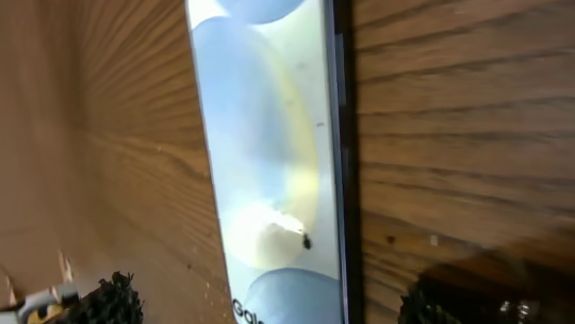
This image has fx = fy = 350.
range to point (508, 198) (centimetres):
7.4
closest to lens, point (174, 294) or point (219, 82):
point (219, 82)
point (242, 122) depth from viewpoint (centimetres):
12.4
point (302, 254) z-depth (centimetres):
11.5
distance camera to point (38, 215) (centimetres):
73.5
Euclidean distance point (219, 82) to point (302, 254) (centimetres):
6.9
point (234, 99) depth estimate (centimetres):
12.5
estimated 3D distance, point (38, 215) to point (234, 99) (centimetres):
81.7
